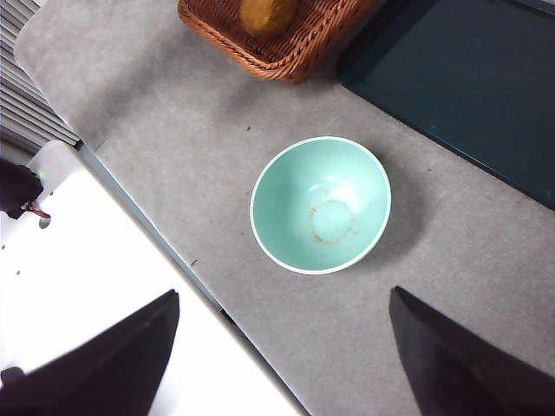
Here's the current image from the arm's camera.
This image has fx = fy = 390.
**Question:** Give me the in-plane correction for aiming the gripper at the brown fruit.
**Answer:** 2.2 cm left, 11.1 cm up

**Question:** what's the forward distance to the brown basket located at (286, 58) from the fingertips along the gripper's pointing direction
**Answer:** 28.9 cm

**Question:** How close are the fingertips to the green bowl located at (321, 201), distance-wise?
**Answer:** 25.8 cm

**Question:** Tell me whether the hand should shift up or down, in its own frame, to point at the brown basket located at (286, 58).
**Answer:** up

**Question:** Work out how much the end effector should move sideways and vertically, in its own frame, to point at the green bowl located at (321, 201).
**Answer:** 3.5 cm right, 5.9 cm down

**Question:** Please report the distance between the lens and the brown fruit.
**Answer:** 43.9 cm

